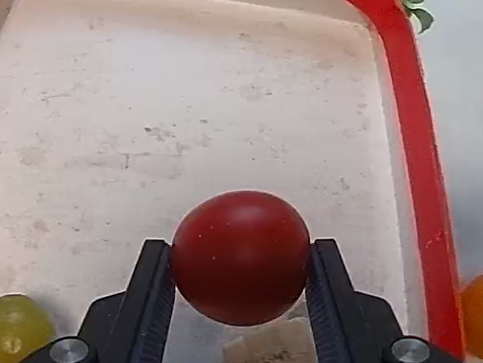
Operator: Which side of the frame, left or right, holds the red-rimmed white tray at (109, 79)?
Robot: left
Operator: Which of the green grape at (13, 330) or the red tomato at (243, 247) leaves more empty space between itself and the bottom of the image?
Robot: the red tomato
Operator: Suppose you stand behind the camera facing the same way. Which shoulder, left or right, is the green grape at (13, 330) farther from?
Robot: right
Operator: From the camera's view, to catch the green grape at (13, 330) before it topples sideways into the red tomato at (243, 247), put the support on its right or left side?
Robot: right
